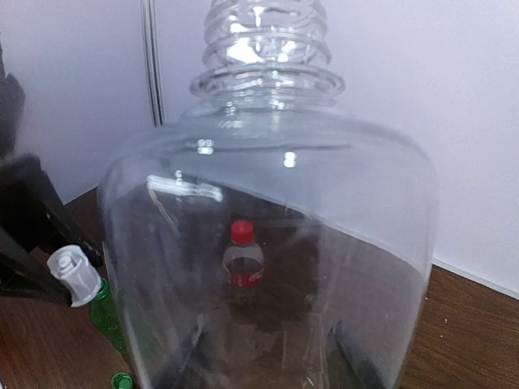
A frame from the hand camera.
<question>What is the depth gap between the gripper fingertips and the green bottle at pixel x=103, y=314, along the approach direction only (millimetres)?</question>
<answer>123 mm</answer>
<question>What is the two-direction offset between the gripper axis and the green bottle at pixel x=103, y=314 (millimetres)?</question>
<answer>Left: 191 mm / down: 150 mm</answer>
